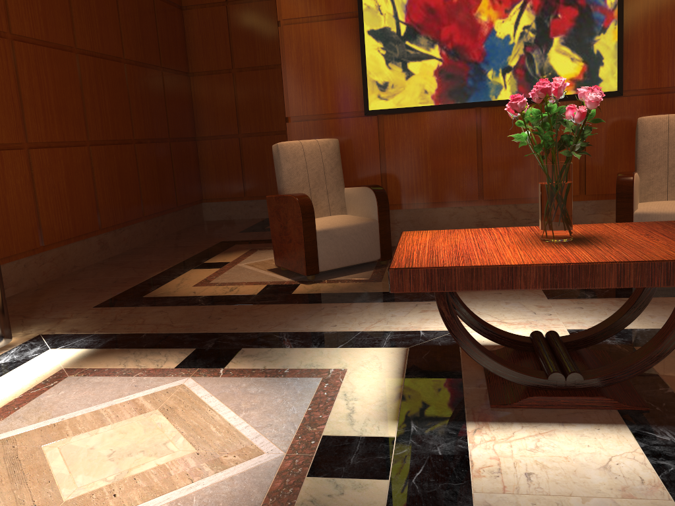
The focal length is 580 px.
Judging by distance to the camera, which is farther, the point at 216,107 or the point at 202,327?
the point at 216,107

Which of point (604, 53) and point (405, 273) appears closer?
point (405, 273)

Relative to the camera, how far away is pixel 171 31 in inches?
271

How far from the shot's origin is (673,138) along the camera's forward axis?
13.2 feet

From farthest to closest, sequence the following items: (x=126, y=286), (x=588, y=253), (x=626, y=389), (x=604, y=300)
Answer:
(x=126, y=286) > (x=604, y=300) > (x=626, y=389) > (x=588, y=253)

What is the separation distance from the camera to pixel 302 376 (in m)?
2.43

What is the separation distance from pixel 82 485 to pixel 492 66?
4037 mm

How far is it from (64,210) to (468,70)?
3.48m

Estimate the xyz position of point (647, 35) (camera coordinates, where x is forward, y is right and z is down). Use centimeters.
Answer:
(443, 235, -148)

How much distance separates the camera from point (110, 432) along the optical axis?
2.07m

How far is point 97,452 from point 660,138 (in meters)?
3.97

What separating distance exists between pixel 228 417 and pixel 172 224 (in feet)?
16.4

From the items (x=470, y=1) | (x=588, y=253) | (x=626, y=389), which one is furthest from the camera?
(x=470, y=1)

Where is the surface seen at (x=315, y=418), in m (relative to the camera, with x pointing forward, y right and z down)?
(2.06, -0.08, 0.67)

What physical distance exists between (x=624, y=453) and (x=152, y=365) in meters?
1.94

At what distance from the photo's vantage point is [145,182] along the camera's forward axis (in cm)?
615

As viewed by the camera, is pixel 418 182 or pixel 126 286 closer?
pixel 126 286

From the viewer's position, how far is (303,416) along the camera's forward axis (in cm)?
209

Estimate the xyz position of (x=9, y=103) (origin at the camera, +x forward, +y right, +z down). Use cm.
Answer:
(426, -239, -92)

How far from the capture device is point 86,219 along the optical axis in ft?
16.8

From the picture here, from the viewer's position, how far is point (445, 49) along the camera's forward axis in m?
4.64

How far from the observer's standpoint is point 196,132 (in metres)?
7.46

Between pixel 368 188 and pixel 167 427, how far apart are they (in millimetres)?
2609
